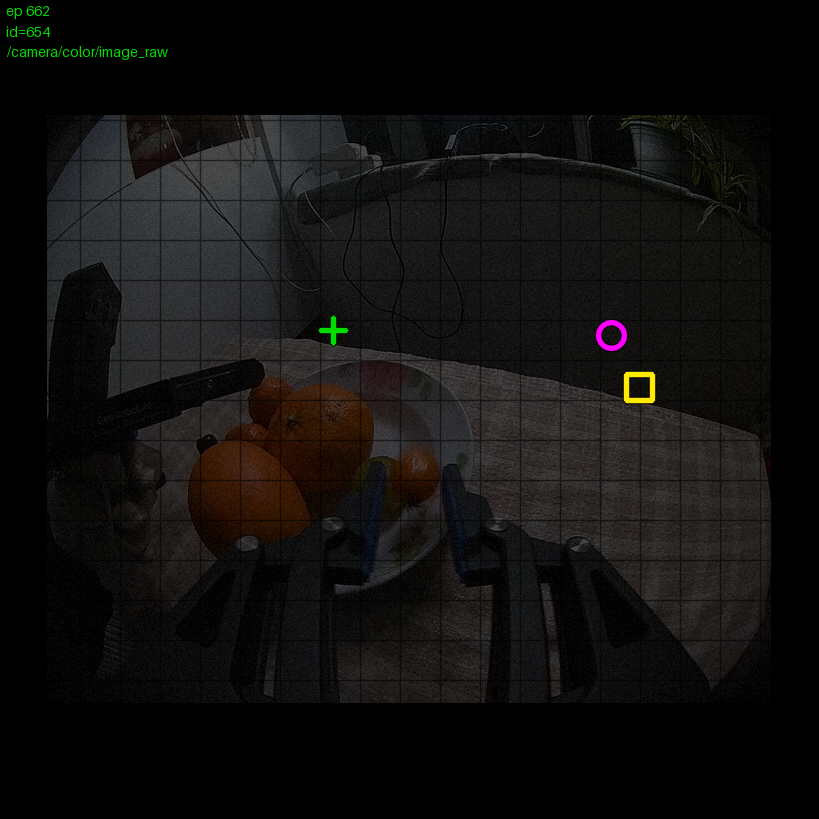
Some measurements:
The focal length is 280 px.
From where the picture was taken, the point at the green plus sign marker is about 28.4 inches away.
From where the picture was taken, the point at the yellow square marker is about 17.2 inches away.
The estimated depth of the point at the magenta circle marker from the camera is 15.8 inches.
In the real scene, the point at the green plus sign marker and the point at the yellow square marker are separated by 30.0 inches, point to point.
